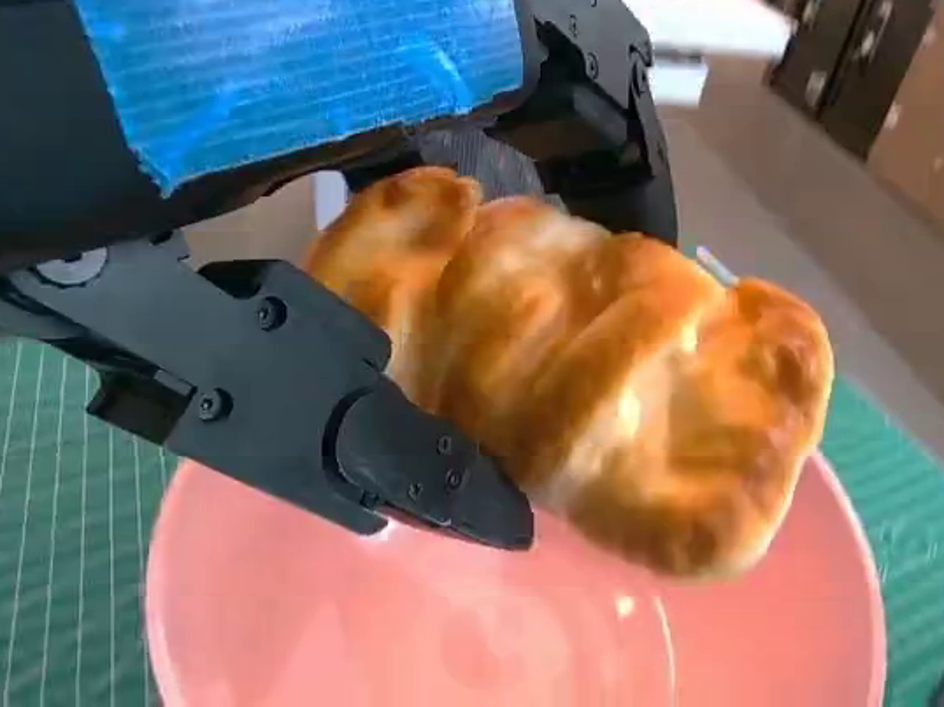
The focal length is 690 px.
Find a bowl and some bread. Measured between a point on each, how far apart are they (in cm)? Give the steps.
Bowl: at (264, 620), depth ≈ 19.1 cm
Bread: at (595, 385), depth ≈ 11.4 cm
Offset in the image plane ≈ 11.6 cm
Depth offset = 19.1 − 11.4 = 7.7 cm
Distance = √(offset in the image plane² + depth offset²) = √(11.6² + 7.7²) = 13.9 cm
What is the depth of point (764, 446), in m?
0.113
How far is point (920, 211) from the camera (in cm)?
216.5
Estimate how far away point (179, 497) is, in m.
0.175
